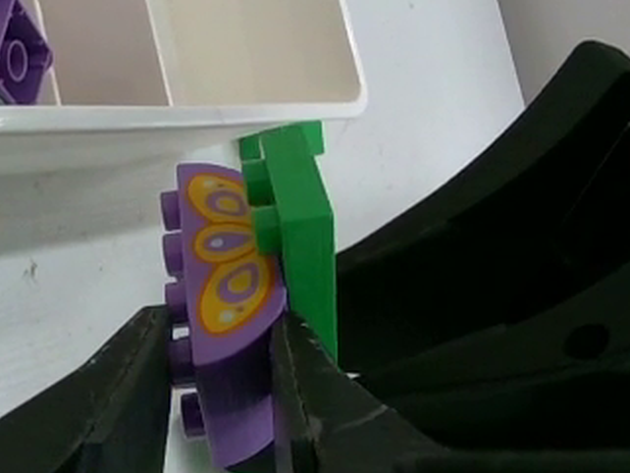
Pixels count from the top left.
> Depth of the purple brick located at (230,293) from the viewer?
Roughly 5.6 inches.
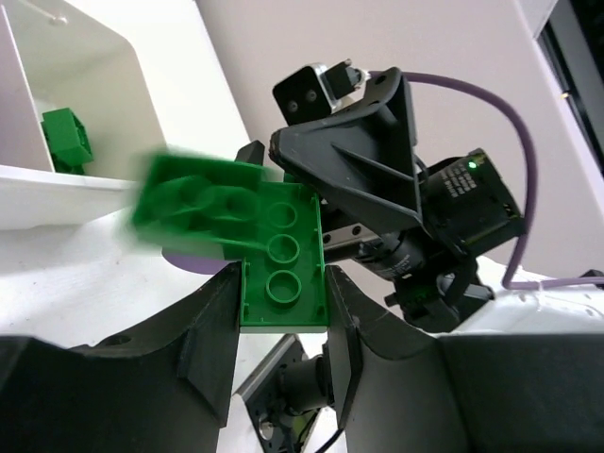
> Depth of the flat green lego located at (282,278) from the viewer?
Roughly 5.4 inches.
